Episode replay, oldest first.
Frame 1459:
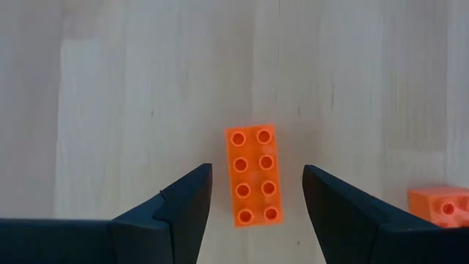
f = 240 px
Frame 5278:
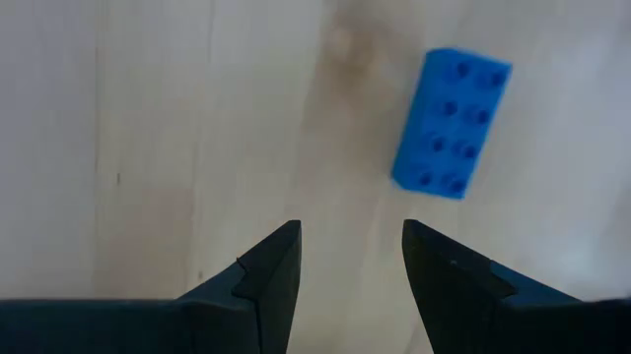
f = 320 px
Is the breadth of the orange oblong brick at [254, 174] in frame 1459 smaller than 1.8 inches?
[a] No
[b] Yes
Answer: b
